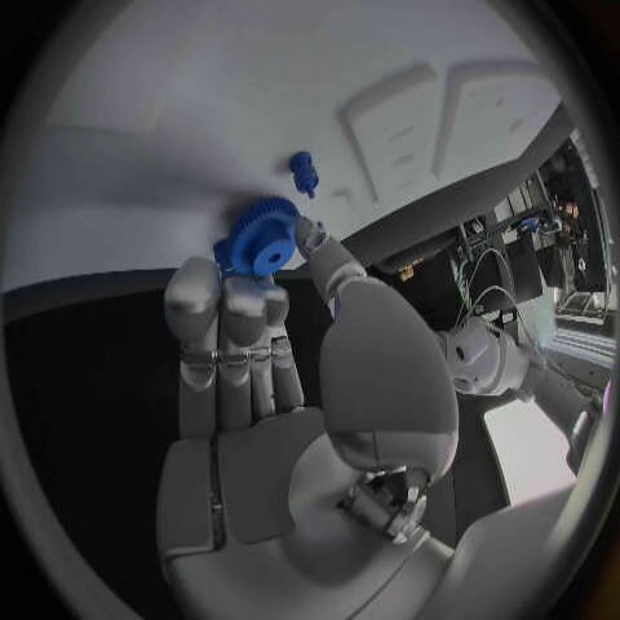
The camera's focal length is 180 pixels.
camera to the small blue peg distance pls
Don't guess: give missing if it isn't shown. Answer: 81 millimetres
